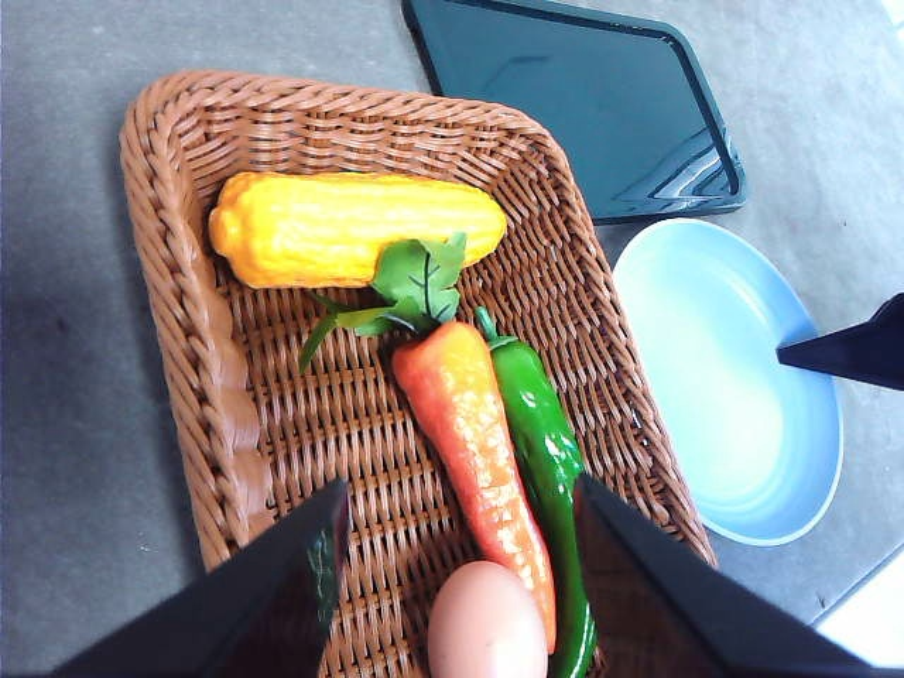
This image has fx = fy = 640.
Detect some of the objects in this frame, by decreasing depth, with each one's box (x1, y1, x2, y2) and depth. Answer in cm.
1. dark green tray: [404, 0, 746, 223]; 46.6 cm
2. light blue plate: [614, 219, 842, 545]; 42.6 cm
3. green chili pepper: [476, 307, 596, 678]; 28.3 cm
4. orange carrot: [393, 322, 557, 653]; 26.1 cm
5. brown wicker basket: [120, 71, 715, 675]; 24.5 cm
6. yellow corn cob: [209, 172, 506, 288]; 23.8 cm
7. brown egg: [428, 561, 548, 678]; 23.5 cm

